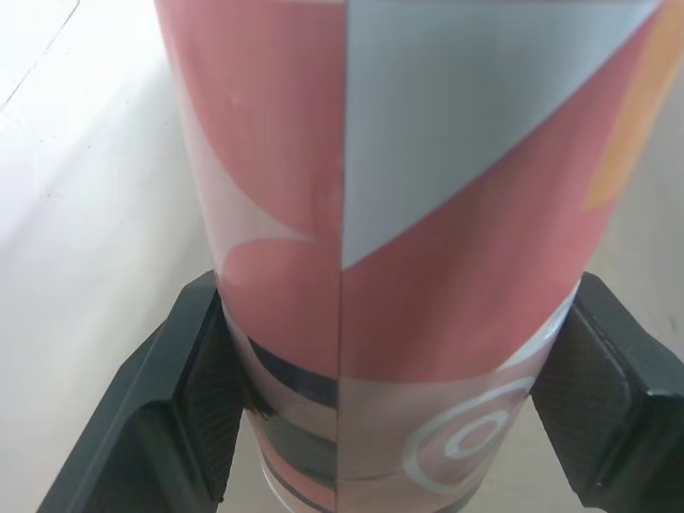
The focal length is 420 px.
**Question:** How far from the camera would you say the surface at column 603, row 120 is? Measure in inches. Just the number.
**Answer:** 2

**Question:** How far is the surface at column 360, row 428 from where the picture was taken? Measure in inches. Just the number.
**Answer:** 2

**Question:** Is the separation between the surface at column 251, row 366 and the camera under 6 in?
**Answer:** yes

